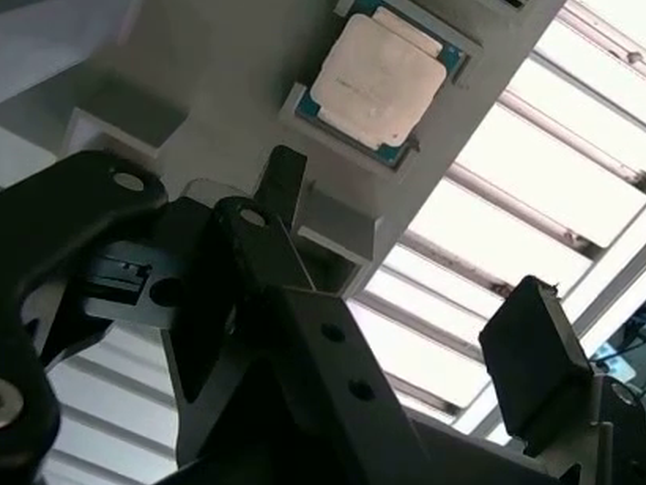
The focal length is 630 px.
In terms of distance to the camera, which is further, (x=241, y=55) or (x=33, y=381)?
(x=241, y=55)

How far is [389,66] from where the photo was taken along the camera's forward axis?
0.24 metres

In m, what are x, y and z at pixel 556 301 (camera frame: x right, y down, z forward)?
(0.054, 0.014, 0.139)

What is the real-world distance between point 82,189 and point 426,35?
171 mm

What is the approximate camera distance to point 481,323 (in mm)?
316

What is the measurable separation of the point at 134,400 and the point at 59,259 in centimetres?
30.1

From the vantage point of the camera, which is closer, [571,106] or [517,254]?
[571,106]

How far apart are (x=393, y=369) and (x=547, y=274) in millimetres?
96

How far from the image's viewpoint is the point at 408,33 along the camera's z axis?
235 millimetres

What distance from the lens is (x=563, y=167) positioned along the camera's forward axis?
0.896 feet

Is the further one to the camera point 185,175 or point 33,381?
point 185,175

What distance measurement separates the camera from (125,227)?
0.328ft

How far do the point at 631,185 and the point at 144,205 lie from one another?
242mm

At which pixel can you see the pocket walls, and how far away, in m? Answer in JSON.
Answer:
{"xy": [378, 82], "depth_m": 0.242}

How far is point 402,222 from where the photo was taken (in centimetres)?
28.7

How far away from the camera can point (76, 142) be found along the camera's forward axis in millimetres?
244

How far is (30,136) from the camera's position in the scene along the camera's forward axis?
0.29m

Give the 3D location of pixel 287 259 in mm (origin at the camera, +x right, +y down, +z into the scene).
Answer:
(-6, 3, 104)
